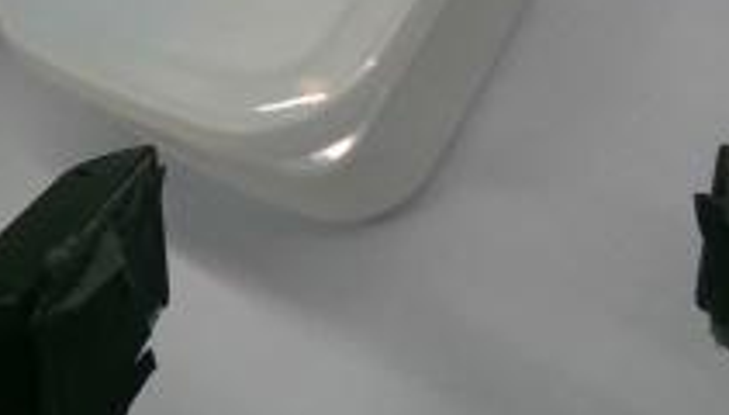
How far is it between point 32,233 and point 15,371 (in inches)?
0.59

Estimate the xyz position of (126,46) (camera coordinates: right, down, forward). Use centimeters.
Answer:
(-5.1, -3.4, 15.8)

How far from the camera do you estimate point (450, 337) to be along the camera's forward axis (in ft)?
0.599

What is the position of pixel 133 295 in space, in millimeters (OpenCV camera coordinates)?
(-26, 10, 85)

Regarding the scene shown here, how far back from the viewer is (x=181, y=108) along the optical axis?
14.7 cm

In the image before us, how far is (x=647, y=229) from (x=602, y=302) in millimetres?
21

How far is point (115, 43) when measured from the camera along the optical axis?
15.9 cm

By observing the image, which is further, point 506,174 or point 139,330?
point 506,174

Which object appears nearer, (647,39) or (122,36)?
(122,36)

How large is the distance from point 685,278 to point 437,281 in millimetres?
58

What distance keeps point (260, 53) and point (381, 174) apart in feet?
0.182

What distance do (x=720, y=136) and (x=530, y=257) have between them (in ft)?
0.179

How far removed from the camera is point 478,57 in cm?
20.0

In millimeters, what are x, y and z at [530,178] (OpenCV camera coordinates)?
(42, -8, 191)

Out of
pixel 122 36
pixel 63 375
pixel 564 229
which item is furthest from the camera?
pixel 564 229

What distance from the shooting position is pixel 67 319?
0.232ft

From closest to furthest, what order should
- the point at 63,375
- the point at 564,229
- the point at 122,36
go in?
the point at 63,375, the point at 122,36, the point at 564,229

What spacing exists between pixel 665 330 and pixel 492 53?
8.5 cm

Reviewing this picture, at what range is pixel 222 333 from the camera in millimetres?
201

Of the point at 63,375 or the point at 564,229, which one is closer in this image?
the point at 63,375

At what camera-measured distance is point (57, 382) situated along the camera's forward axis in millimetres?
69

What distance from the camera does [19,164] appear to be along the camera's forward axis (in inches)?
9.60

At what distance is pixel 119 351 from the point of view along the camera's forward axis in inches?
3.24
